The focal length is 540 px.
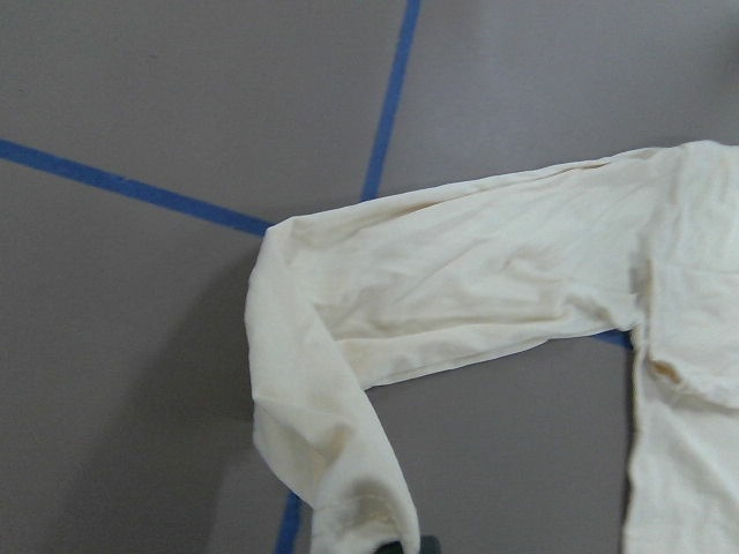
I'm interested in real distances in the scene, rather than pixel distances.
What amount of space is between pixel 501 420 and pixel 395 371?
7.7cm

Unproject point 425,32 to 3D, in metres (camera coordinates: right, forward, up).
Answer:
(0.039, 0.380, 0.175)

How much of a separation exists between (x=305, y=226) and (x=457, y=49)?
0.189 meters

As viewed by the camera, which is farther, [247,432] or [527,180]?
[527,180]

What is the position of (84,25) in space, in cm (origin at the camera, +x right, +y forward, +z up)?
(-15.9, 29.8, 14.2)

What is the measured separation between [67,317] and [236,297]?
0.080 metres

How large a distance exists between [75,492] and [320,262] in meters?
0.161

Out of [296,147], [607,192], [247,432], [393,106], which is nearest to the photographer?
[247,432]

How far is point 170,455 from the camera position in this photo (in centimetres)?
25.9

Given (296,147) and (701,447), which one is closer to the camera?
(296,147)

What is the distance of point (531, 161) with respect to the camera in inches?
15.19

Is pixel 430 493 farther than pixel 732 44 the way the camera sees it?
No

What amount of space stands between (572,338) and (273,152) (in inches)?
8.98

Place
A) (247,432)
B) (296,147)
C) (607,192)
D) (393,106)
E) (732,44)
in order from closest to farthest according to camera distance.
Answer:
(247,432)
(296,147)
(393,106)
(607,192)
(732,44)

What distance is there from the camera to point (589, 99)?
0.421 meters

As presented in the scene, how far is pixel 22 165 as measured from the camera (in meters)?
0.270

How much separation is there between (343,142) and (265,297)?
0.120m

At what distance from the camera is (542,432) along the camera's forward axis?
335 mm

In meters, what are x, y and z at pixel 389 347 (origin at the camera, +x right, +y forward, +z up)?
(0.011, 0.304, -0.038)

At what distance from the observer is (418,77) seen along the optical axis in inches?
14.50

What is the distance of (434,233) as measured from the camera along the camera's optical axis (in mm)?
335

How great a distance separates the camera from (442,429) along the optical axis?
313mm

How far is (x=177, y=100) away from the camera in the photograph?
0.306 metres
